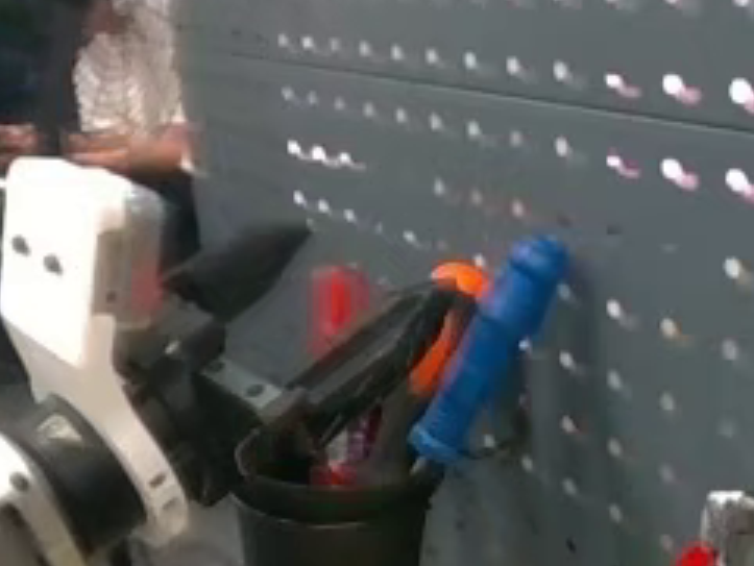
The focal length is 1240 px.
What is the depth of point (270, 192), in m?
0.61
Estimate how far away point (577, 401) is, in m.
0.42
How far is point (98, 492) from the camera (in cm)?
39.6
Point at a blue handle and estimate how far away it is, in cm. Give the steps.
Pixel: (520, 298)
Endpoints: (434, 461), (550, 240)
Span in the image = √((550 - 434)² + (461 - 240)²) = 250 px
True span ≈ 8.3 cm
Depth = focal length · true span / span in the image = 1240 · 8.3 / 250 = 41.2 cm
